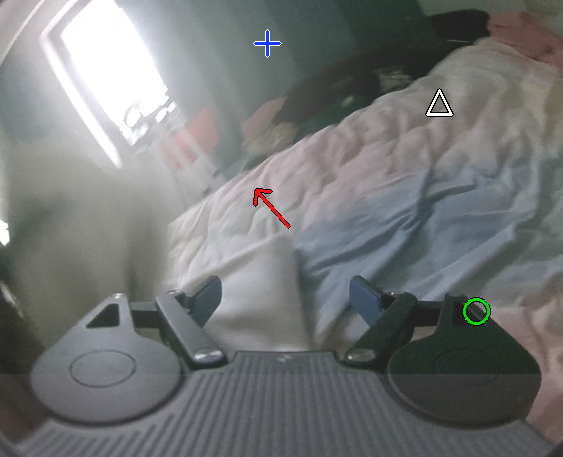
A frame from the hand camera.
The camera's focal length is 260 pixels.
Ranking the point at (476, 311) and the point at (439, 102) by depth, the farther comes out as the point at (439, 102).
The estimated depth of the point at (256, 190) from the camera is 22 in.
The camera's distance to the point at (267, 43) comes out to 50 in.
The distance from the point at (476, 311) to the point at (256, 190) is 21 in.
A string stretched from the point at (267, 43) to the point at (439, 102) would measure 49 in.
